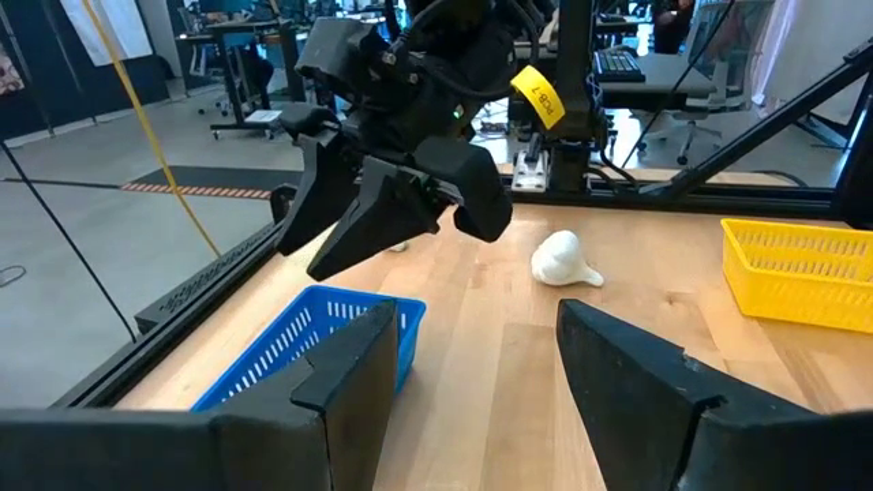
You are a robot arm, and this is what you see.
L/R offset from the gripper to the blue basket @ (313, 311) - 12.4cm left.
the blue basket @ (313, 311) forward distance from tips along the gripper's axis - 25.2cm.
